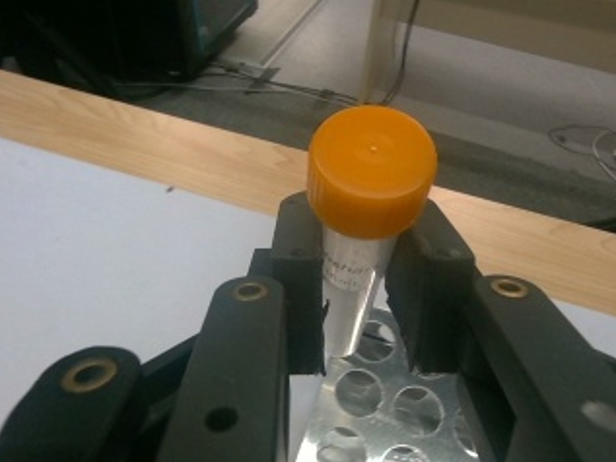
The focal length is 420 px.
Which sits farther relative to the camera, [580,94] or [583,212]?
[580,94]

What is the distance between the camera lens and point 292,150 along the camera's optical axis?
0.396 meters

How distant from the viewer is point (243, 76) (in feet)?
5.432

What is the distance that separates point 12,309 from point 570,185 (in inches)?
61.32

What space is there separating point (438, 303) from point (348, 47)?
199.0 cm

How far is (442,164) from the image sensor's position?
55.38 inches

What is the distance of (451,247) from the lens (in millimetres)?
77

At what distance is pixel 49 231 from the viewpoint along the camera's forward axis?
0.983 ft

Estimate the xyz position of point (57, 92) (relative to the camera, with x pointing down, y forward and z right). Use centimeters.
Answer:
(-14.1, 43.6, -25.4)

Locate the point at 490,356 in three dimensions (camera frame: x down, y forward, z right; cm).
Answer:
(1.9, 6.3, 2.8)

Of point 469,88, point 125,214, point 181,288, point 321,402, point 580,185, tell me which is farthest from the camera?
point 469,88

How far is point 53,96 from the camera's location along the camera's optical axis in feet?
1.420

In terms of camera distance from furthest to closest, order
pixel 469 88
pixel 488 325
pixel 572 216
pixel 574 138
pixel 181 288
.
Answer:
pixel 469 88
pixel 574 138
pixel 572 216
pixel 181 288
pixel 488 325

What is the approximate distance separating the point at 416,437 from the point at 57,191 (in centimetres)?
30.4

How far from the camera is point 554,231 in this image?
13.57 inches

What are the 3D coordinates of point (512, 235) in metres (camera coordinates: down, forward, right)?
(0.004, 0.340, 0.168)

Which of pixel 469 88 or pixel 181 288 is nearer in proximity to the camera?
pixel 181 288

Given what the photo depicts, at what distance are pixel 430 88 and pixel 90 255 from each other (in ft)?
5.434

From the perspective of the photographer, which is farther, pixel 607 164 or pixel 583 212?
pixel 607 164

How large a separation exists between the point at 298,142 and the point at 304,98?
0.885 ft

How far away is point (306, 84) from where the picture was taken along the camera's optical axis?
1.659m

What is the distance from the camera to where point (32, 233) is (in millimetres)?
297
